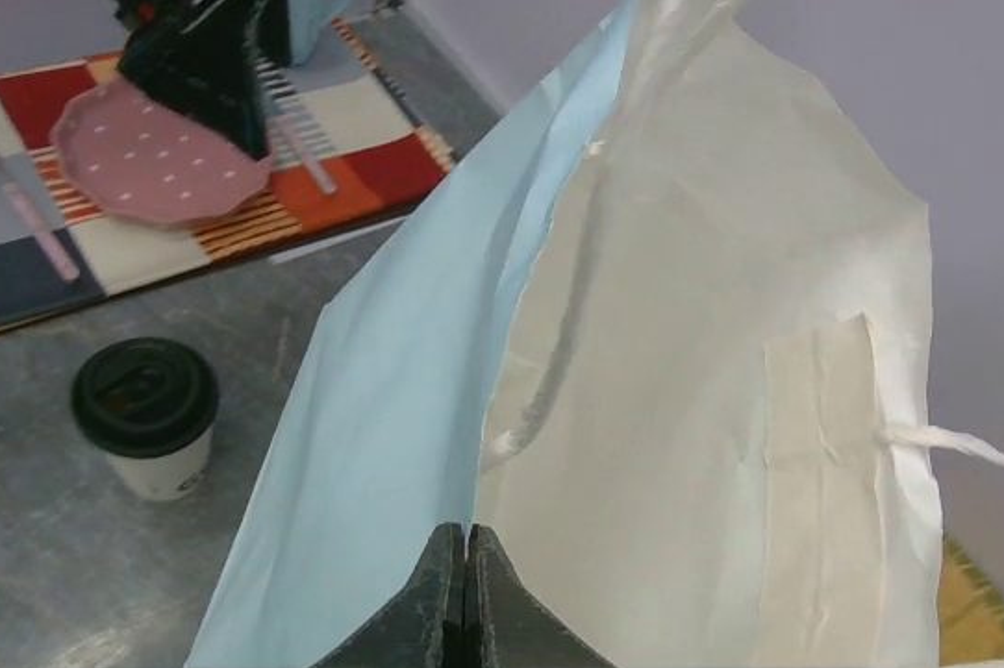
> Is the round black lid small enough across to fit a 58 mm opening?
Nope.
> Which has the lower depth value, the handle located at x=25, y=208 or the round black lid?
The round black lid.
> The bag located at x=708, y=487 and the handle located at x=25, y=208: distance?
About 632 mm.
